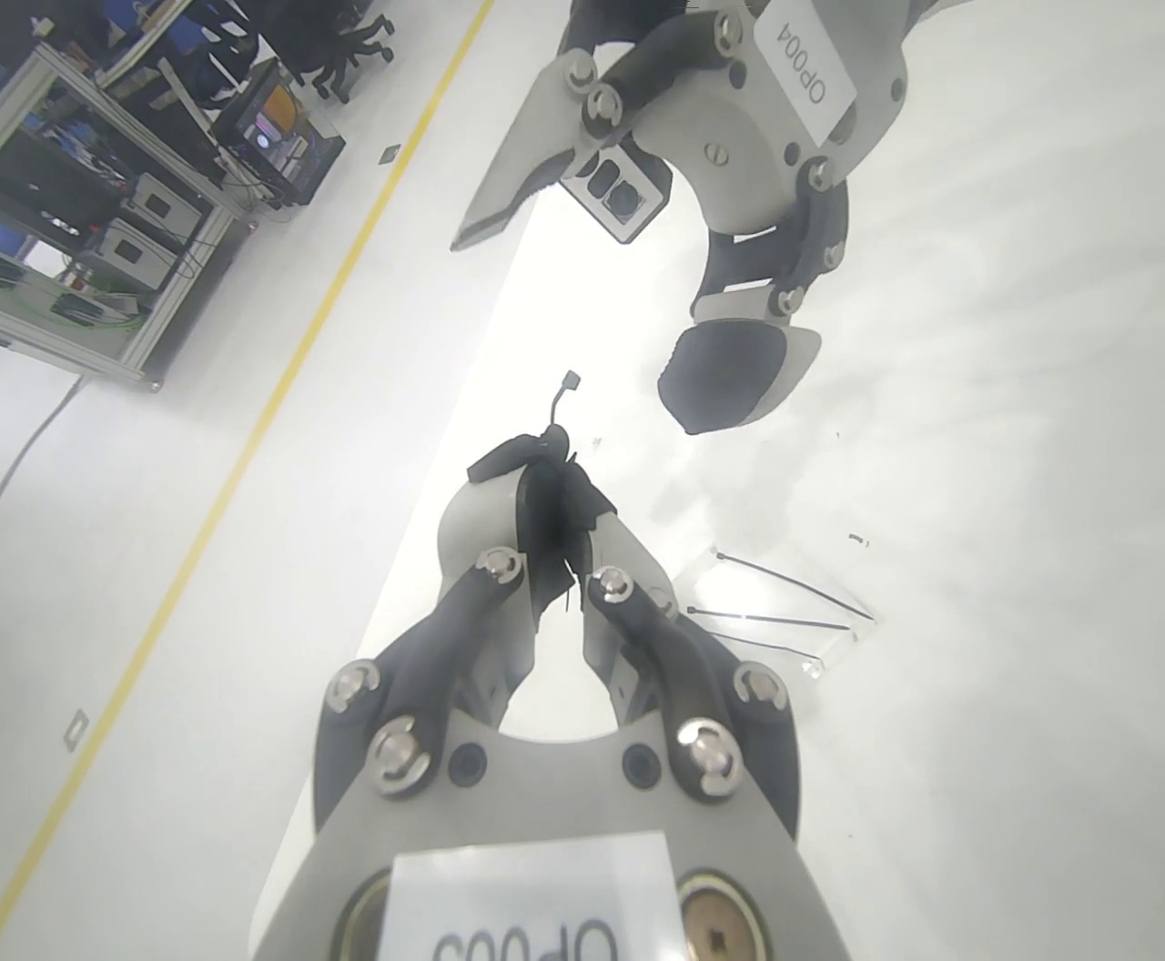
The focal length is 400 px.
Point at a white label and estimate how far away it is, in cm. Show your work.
Pixel: (592, 899)
Endpoints: (389, 896), (676, 896)
Size in the image = 676 - 389 = 287 px
Real size: about 3.5 cm
Depth = focal length * real size / size in the image = 400 * 3.5 / 287 = 4.9 cm
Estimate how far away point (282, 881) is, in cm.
36.1
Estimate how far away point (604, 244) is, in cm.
45.5
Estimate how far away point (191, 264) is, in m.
2.334
